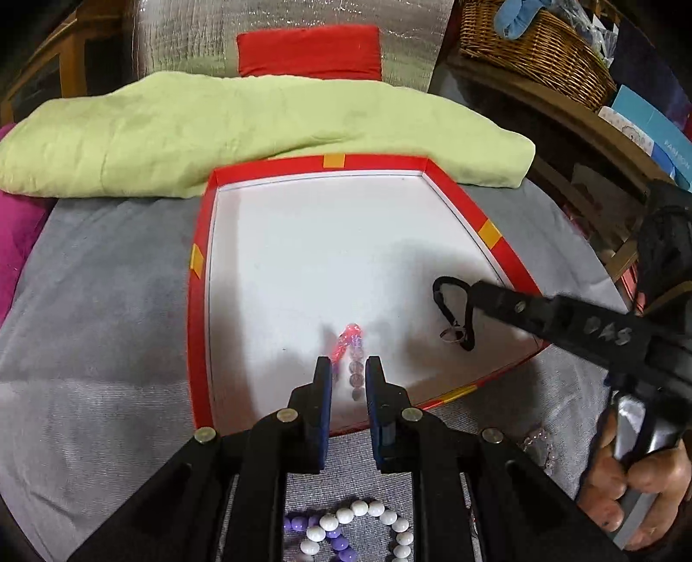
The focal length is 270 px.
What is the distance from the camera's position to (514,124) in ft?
2.228

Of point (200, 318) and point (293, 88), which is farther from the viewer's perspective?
point (293, 88)

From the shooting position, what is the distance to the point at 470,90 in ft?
2.239

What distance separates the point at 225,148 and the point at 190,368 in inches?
8.83

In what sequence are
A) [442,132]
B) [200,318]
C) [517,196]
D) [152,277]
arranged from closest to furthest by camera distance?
[200,318] → [152,277] → [442,132] → [517,196]

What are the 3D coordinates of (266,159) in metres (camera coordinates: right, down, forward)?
(-0.088, -0.151, 0.255)

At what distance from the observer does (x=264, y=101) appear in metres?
0.239

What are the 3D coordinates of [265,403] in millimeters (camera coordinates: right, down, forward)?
(-46, 61, 139)

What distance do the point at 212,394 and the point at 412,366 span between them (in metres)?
0.127

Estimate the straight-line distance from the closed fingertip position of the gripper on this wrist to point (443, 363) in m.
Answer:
0.078

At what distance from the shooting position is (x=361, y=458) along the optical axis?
0.131m

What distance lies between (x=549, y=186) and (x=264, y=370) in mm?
927

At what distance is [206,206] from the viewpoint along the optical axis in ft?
0.680

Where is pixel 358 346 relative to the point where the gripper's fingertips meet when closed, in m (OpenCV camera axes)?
(0.009, -0.002, 0.037)

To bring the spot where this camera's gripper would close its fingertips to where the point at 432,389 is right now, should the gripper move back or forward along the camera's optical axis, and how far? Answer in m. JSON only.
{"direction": "forward", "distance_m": 0.027}

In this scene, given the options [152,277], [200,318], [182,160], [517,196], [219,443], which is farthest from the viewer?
[517,196]

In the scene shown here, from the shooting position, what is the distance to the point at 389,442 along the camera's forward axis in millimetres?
74

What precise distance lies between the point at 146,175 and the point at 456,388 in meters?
0.347

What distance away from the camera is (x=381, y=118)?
0.299 m

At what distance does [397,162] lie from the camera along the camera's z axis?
11.64 inches

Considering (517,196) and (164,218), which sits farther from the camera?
(517,196)

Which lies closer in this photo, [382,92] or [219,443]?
[219,443]

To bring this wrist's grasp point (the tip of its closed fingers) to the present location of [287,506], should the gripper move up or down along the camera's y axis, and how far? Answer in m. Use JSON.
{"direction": "down", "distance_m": 0.080}

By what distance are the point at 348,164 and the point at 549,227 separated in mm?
352

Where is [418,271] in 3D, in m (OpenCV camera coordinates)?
(0.060, -0.021, 0.214)

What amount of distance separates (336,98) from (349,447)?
0.368 m

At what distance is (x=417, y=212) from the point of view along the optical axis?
0.265 meters
